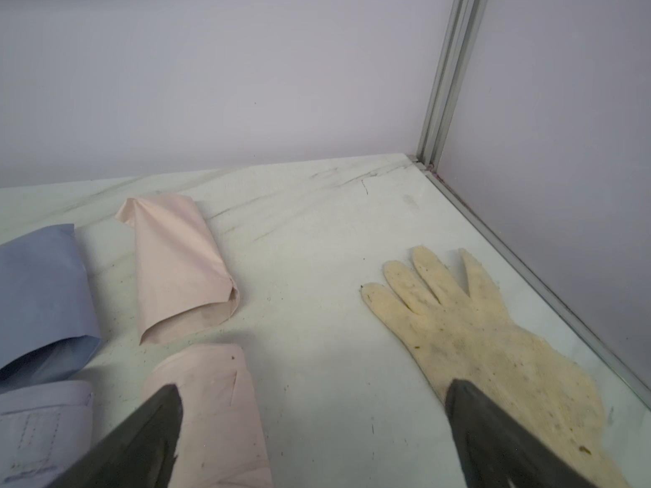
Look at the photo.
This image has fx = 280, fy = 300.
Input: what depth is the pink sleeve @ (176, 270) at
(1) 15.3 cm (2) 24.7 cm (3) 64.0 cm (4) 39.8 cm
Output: 2
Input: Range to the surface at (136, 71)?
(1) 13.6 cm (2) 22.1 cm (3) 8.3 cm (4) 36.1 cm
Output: 4
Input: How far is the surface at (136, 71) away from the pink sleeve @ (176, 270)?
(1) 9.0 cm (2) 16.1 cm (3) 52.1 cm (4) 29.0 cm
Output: 4
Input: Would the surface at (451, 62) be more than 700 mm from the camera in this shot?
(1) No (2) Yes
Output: 1
